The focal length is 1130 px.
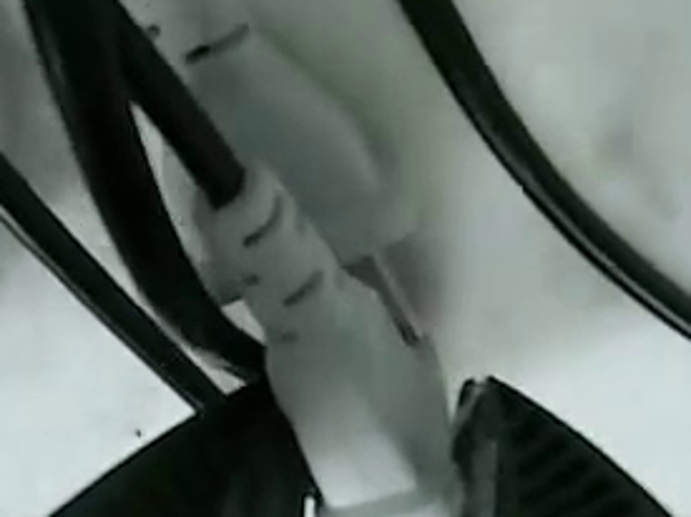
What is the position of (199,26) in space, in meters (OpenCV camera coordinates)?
(-0.015, -0.023, 0.115)

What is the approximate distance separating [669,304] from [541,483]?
1.15 inches

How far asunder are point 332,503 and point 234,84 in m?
0.046

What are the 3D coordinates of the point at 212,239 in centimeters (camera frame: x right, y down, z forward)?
(-1.4, -0.2, 11.7)

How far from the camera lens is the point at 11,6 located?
4.63 inches

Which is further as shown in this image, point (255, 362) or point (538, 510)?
point (255, 362)

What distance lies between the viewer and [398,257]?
128 millimetres

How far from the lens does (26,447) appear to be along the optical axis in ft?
0.466

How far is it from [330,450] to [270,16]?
4.6cm

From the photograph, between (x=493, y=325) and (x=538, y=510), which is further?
(x=493, y=325)

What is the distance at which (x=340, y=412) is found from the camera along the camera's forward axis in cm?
11.8

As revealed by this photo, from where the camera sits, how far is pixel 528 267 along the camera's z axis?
0.419 feet

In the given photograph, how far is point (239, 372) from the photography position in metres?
0.130

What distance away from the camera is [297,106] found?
0.118m

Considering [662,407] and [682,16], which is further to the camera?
[662,407]

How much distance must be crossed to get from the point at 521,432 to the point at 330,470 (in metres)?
0.021

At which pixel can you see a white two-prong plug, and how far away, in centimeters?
(368, 417), 11.8 centimeters

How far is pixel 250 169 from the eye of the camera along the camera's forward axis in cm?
11.8
